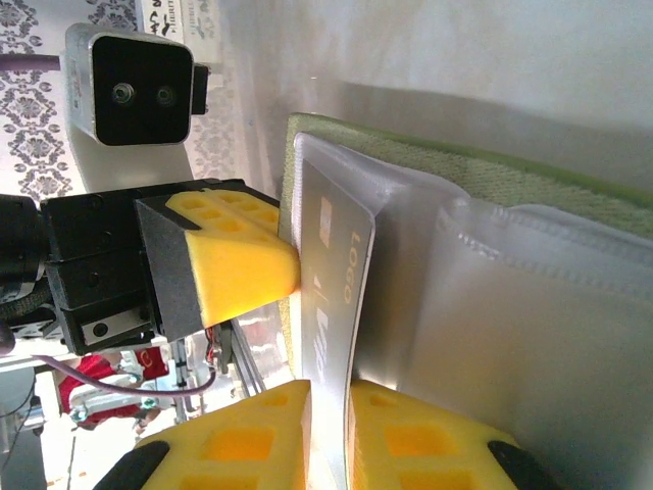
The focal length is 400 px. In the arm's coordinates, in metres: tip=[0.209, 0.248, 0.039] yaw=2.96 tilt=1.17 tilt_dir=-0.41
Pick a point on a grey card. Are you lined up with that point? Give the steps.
Grey card: pixel (337, 276)
Where the gripper would land, going straight down: (400, 381)
Offset right in the picture ≈ -0.016 m
Offset up in the picture ≈ 0.025 m
Picture right, in the arm's axes = (cos(yaw), sin(yaw)) = (cos(2.96), sin(2.96)) = (-0.984, 0.181)
Picture up, in the arm's axes = (-sin(yaw), cos(yaw)) = (-0.181, -0.984)
Move = offset right × picture right + offset up × picture up = -0.016 × (-0.984, 0.181) + 0.025 × (-0.181, -0.984) = (0.011, -0.027) m
Goal = tip + move = (0.209, 0.248) + (0.011, -0.027) = (0.220, 0.221) m
Length of the move = √(0.011² + (-0.027)²) = 0.029 m
Lined up (within 0.02 m)? 0.029 ≥ 0.02, so no
